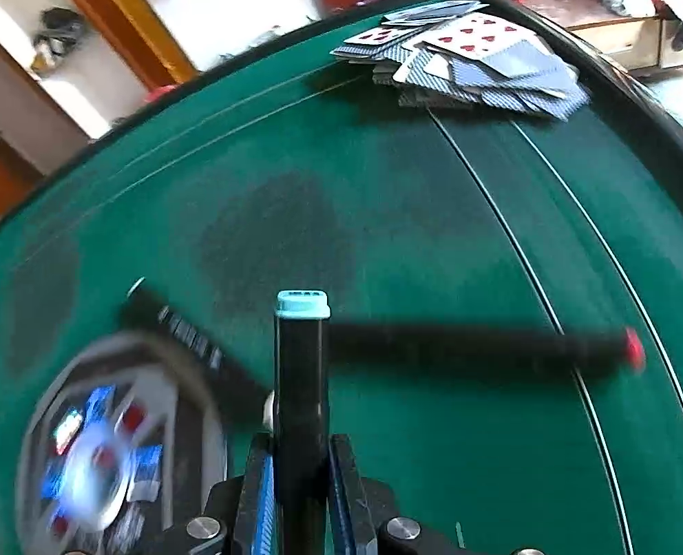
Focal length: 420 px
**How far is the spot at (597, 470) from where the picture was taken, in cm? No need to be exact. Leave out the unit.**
14

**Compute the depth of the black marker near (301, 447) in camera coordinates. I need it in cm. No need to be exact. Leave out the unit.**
10

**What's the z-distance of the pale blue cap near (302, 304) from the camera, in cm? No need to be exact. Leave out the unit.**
11

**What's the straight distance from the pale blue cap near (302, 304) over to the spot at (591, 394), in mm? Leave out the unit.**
133

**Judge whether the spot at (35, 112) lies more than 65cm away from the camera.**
yes

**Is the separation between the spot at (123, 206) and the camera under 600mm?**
yes

